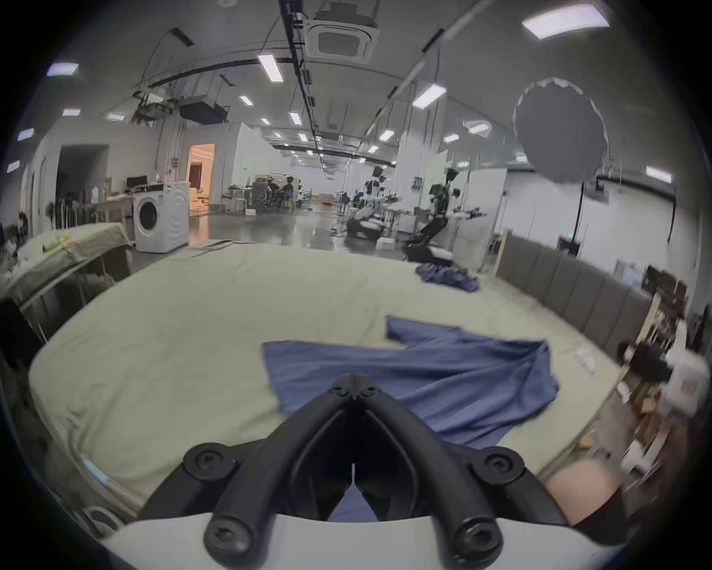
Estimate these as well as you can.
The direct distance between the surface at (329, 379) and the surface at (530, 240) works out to one hundred forty-six centimetres.
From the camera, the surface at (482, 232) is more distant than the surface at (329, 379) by two hundred fifty centimetres.
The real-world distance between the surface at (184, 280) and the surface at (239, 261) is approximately twenty-five centimetres.
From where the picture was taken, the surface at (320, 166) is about seven hundred one centimetres away.
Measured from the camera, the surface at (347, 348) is forty-one centimetres away.
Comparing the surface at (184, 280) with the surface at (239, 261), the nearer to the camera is the surface at (184, 280).
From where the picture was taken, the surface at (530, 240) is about one hundred five centimetres away.
